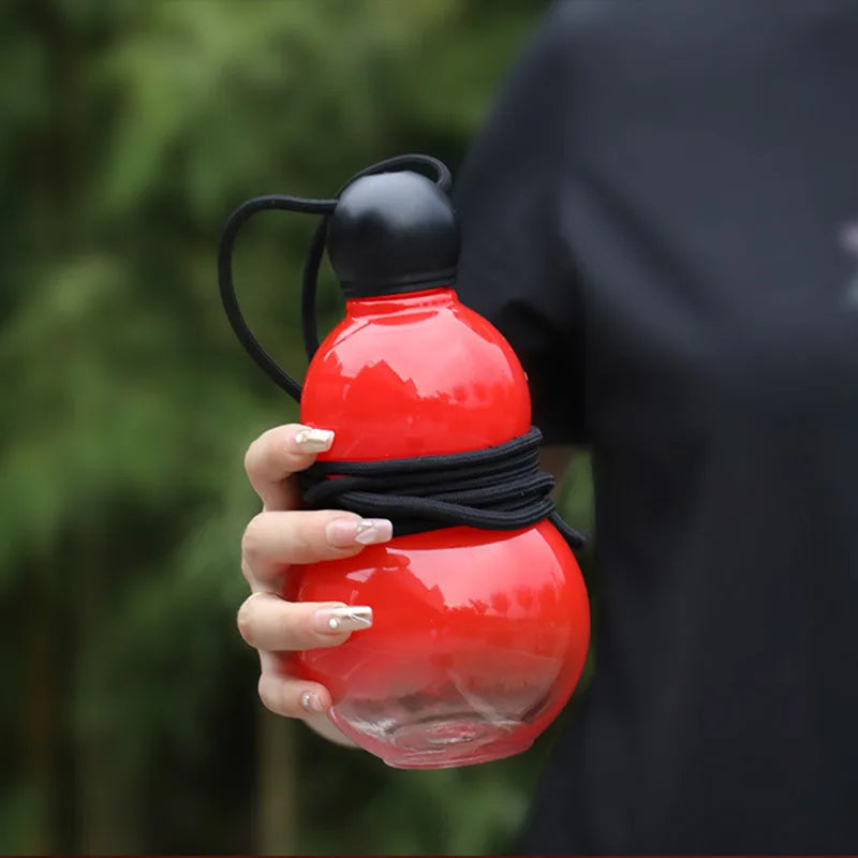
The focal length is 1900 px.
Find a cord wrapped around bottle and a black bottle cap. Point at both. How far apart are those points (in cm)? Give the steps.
Cord wrapped around bottle: pixel (443, 490), depth ~ 48.8 cm
Black bottle cap: pixel (393, 235), depth ~ 49.5 cm
Gap in the image plane ~ 6.7 cm
Depth gap = 49.5 - 48.8 = 0.7 cm
Total distance = sqrt(gap in the image plane**2 + depth gap**2) = sqrt(6.7**2 + 0.7**2) = 6.7 cm
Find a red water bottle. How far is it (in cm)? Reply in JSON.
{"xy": [439, 582], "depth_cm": 48.5}
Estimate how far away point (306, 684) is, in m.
0.51
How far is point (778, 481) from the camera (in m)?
0.55
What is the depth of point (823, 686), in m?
0.56
